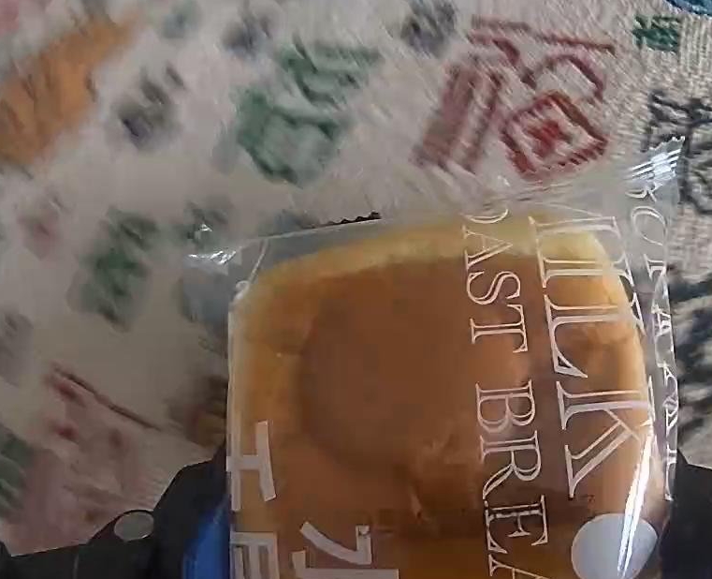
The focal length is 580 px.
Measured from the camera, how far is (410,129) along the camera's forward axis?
16.8cm

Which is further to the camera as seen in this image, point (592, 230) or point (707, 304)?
point (707, 304)

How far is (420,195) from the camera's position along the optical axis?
159mm

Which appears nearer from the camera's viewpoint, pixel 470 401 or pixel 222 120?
pixel 470 401

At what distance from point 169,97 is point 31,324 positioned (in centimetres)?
9.8

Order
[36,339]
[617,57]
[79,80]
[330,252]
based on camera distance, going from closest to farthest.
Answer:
[330,252]
[617,57]
[36,339]
[79,80]

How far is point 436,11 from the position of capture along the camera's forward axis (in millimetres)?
184

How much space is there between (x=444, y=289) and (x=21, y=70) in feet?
0.91

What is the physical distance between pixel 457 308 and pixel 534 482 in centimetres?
3.1

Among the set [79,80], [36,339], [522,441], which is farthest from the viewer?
[79,80]

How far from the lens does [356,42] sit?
0.19 meters

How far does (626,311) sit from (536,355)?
1.8 centimetres

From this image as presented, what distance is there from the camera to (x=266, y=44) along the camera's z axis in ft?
0.66

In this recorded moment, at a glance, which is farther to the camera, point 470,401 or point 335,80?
point 335,80

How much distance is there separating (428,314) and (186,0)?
20.7cm

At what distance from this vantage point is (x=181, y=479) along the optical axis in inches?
3.80

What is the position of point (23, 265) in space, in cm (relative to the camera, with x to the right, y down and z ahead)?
(-13.0, -0.7, 19.8)

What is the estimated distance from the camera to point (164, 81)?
0.690 ft

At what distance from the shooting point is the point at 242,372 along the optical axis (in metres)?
0.10

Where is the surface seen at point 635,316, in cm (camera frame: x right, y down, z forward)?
(4.8, 0.5, 9.1)

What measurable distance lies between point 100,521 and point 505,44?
195mm

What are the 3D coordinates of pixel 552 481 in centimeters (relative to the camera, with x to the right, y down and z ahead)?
(3.0, 3.0, 8.3)

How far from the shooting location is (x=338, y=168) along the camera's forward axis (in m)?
0.17
